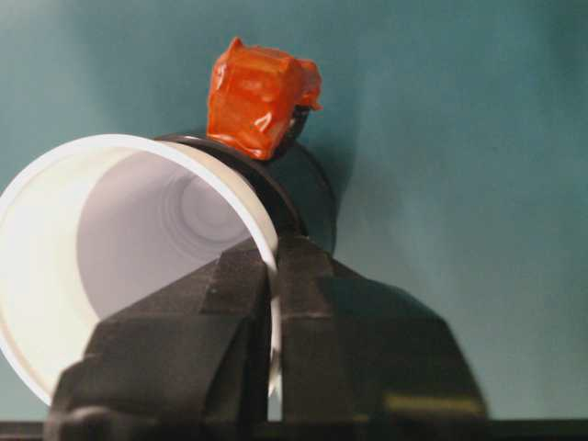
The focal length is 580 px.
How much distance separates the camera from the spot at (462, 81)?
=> 0.204 m.
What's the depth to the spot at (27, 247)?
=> 0.134 m.
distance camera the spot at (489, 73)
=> 0.202 m.
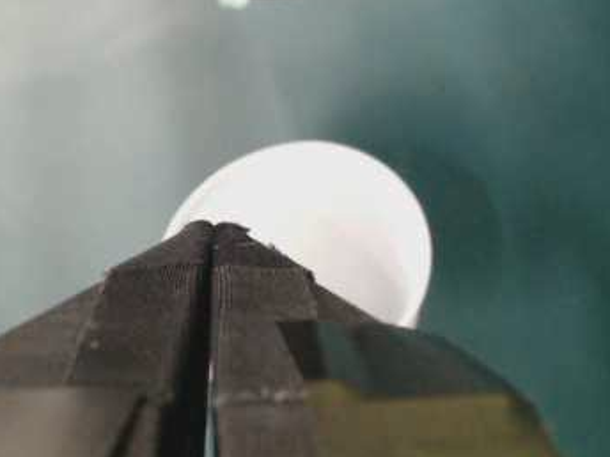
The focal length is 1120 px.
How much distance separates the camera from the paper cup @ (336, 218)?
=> 0.345 m.
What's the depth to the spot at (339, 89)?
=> 0.431 m.
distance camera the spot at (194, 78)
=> 0.447 m.
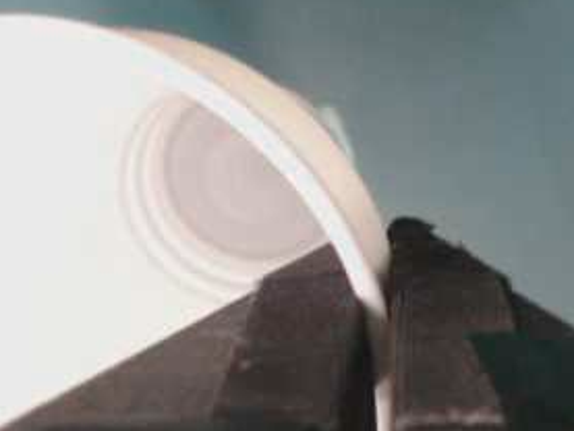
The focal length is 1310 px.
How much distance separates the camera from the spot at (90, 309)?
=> 0.167 m.
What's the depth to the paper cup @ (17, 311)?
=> 0.161 m.
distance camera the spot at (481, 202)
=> 0.302 m.
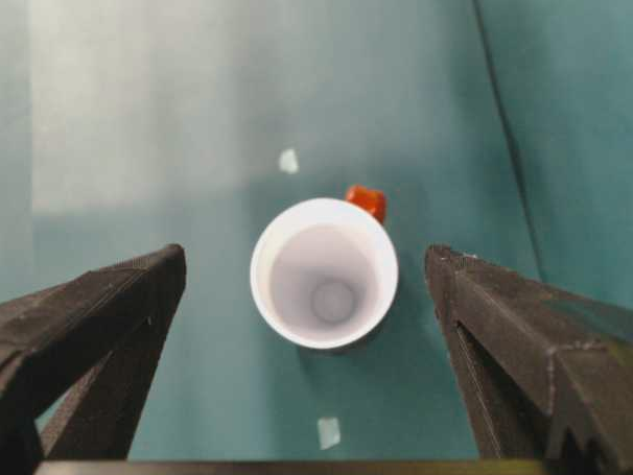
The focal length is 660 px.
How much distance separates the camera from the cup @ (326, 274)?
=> 0.413 m.
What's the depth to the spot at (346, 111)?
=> 0.470 m.
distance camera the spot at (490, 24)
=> 0.481 m.
